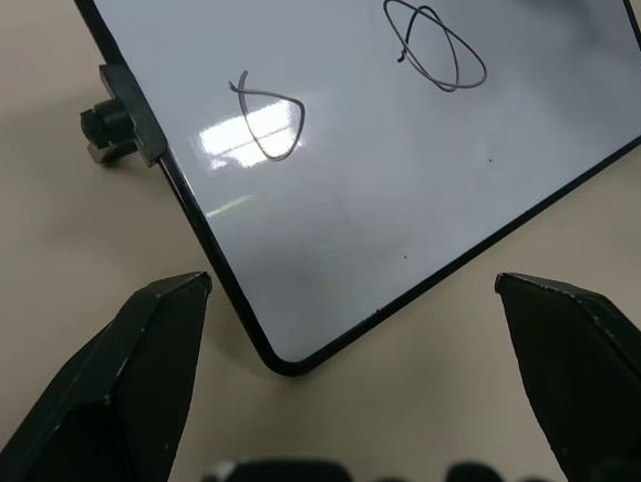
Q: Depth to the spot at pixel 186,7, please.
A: around 15.1 cm
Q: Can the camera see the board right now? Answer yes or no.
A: yes
